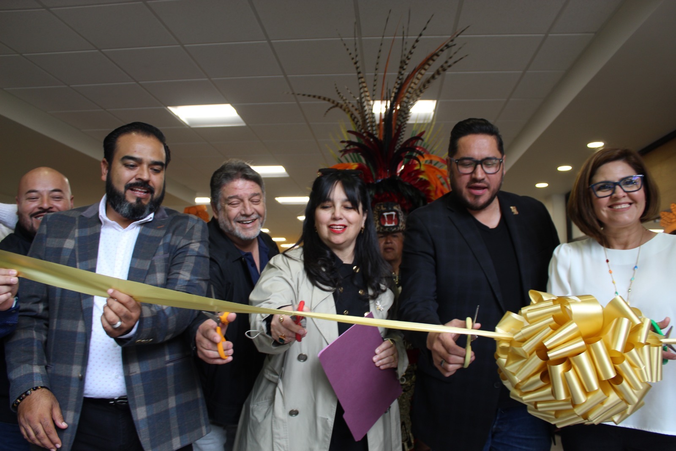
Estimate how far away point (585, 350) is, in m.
0.87
